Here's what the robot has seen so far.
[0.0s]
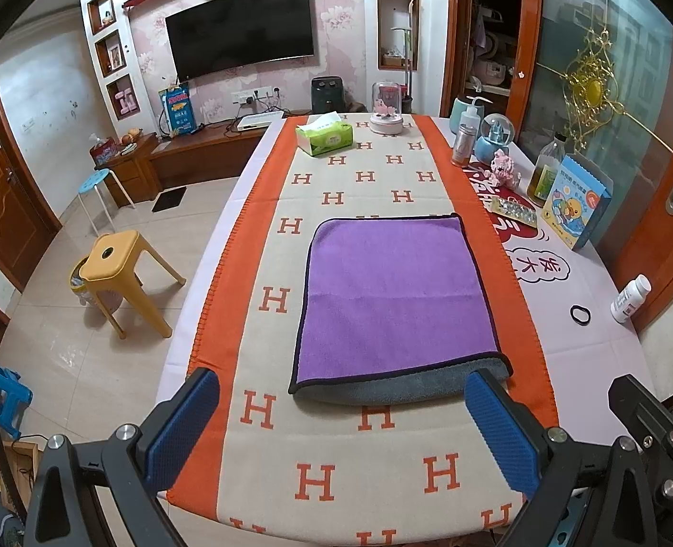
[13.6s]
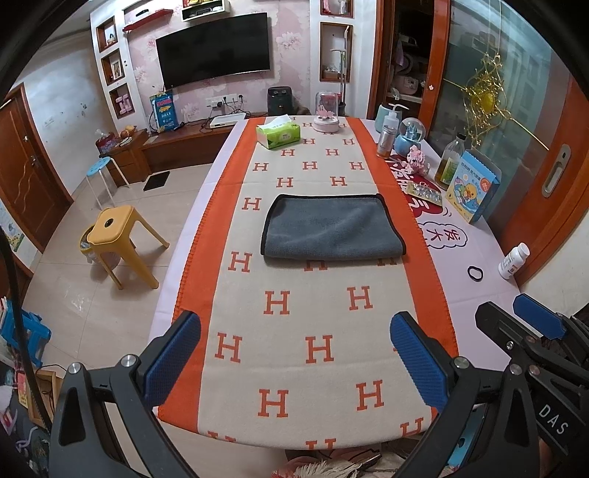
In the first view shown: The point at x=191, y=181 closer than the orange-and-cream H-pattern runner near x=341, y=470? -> nope
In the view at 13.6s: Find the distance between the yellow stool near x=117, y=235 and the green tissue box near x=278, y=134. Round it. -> It comes to 96 cm.
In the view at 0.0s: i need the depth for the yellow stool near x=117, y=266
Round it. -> That's 97 cm.
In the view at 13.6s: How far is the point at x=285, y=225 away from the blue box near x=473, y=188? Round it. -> That's roughly 53 cm.
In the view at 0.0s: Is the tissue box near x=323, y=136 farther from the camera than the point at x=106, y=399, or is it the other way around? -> The point at x=106, y=399 is deeper.
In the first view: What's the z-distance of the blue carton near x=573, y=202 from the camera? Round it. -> Roughly 46 cm.
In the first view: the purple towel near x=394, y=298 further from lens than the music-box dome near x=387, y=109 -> nope
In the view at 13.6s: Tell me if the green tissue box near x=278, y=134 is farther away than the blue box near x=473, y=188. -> yep
